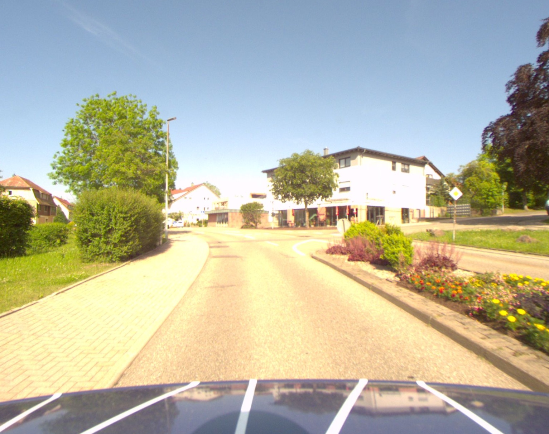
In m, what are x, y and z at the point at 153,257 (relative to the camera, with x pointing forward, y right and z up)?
(11.53, -4.41, -1.46)

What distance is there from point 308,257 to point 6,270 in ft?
30.4

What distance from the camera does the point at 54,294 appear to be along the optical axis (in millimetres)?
5971

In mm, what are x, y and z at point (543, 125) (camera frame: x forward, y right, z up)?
(23618, 18252, 6248)

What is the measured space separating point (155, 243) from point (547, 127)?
26324 mm

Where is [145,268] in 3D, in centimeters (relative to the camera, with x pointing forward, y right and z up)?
(917, -376, -150)

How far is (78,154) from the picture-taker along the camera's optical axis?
23543 millimetres

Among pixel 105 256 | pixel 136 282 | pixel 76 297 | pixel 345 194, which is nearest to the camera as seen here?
pixel 76 297

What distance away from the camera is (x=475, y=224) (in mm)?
31481

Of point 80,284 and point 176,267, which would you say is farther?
point 176,267

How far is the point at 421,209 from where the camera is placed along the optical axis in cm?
4513

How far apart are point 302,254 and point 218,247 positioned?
5.67 metres

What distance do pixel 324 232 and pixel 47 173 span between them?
2124 centimetres

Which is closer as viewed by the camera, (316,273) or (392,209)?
(316,273)

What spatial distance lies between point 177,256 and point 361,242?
22.0 ft

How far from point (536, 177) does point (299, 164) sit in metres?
18.7

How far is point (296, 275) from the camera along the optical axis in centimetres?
876

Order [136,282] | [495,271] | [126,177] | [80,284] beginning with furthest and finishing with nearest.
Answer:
[126,177], [495,271], [136,282], [80,284]

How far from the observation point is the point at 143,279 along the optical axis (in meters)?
7.84

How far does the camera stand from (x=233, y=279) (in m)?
8.44

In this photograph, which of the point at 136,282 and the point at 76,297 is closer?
the point at 76,297

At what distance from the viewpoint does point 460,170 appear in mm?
51304

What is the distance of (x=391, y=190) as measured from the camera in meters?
41.4
